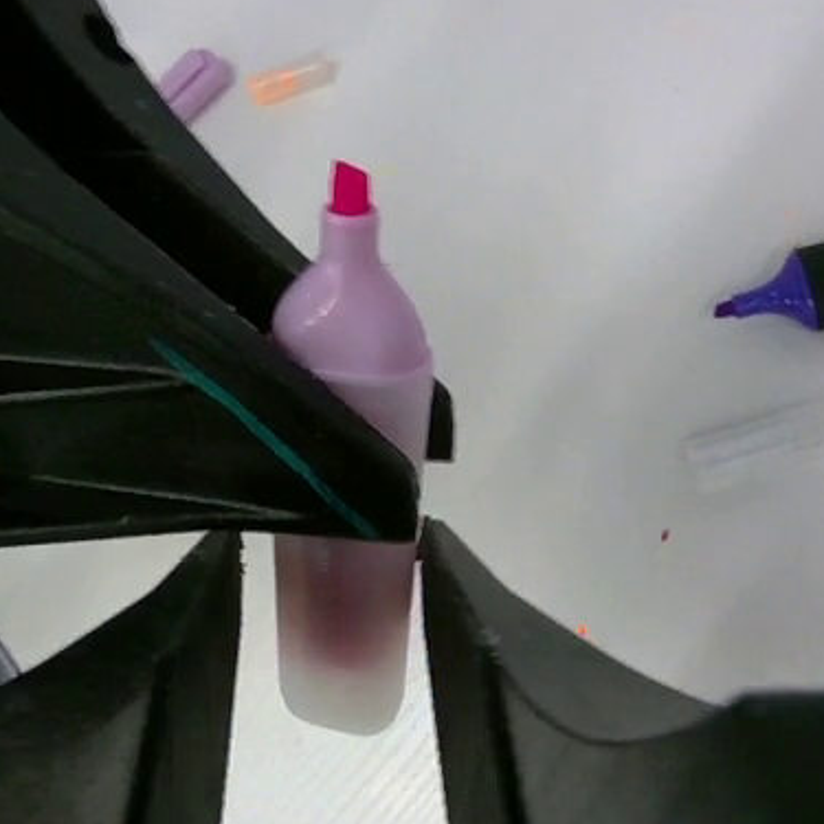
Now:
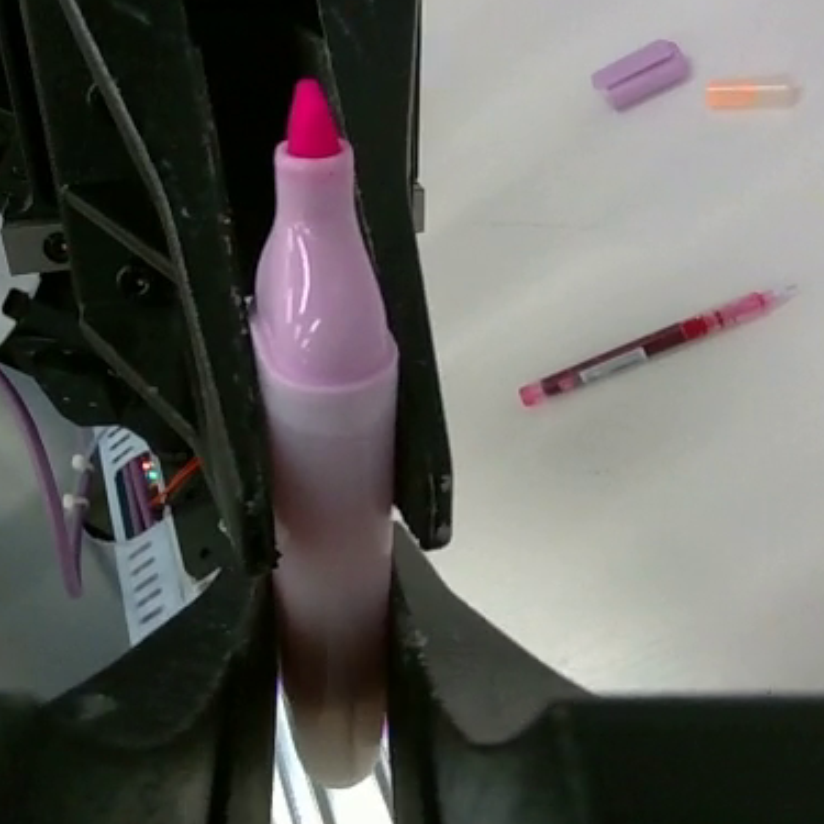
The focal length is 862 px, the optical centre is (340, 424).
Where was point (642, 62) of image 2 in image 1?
[183, 75]
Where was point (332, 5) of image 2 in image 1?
moved
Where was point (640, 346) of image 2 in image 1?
hidden
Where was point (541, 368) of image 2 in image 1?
hidden
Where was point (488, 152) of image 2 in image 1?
hidden
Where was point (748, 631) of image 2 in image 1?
hidden
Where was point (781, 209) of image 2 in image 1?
hidden
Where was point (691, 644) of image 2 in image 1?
[404, 674]
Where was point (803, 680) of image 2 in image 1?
hidden
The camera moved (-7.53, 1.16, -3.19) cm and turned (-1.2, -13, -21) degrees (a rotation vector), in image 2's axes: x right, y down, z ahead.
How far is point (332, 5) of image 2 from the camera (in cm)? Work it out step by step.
Same point in image 1: it moved, so can't triangulate
Depth by eye ~ 10.8 cm
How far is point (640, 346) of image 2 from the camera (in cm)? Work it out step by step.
Same point in image 1: hidden, so can't triangulate
Depth by eye ~ 38.1 cm
